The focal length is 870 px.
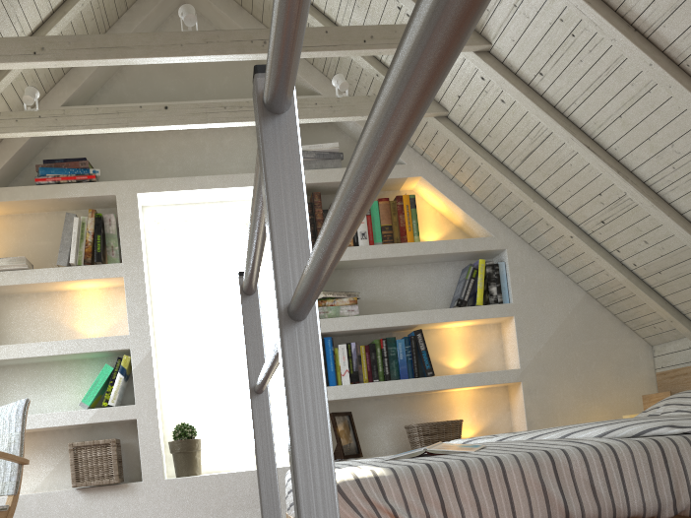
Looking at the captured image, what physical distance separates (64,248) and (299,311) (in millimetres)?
3593

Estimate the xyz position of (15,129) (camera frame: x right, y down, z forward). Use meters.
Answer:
(-1.30, -0.50, 3.54)

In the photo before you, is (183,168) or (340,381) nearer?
(340,381)

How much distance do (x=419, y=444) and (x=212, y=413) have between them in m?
1.06

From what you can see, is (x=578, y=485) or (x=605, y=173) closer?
(x=578, y=485)

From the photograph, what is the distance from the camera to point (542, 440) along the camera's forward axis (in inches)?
98.6

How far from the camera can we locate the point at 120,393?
3953 mm

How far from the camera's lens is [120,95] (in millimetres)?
4404

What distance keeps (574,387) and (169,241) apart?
212cm

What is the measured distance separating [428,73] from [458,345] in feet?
13.7

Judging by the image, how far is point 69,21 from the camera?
3790 millimetres

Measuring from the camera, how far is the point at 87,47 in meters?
3.03

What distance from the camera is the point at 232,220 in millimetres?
4429

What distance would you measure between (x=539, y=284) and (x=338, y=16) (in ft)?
5.10

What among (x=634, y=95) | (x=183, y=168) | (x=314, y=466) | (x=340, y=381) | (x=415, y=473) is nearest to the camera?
(x=314, y=466)

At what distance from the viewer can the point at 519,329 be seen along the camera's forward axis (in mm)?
4208

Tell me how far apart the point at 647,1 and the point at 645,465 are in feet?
4.27

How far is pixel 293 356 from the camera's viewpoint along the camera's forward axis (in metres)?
0.67

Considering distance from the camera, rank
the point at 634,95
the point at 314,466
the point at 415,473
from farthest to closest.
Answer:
the point at 634,95
the point at 415,473
the point at 314,466

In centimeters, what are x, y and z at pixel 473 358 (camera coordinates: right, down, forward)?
(65, 50, 435)

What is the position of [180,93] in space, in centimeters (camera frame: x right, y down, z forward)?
(-81, -80, 445)

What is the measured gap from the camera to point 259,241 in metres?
1.11

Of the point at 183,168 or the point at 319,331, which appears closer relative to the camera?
the point at 319,331
